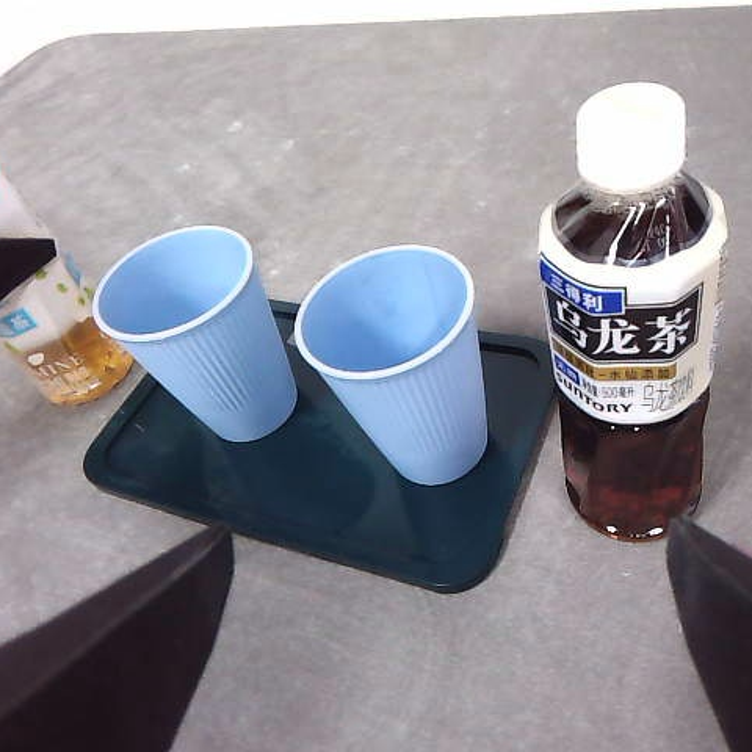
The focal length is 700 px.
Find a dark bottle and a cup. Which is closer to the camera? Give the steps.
Dark bottle: pixel (633, 242), depth: about 21.3 cm
Cup: pixel (180, 301), depth: about 40.2 cm
Comparison: 21.3 < 40.2
Closer: dark bottle
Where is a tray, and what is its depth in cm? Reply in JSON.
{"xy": [309, 489], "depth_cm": 39.1}
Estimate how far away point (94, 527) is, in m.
0.41
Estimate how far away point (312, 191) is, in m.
0.59
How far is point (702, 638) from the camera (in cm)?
10.7
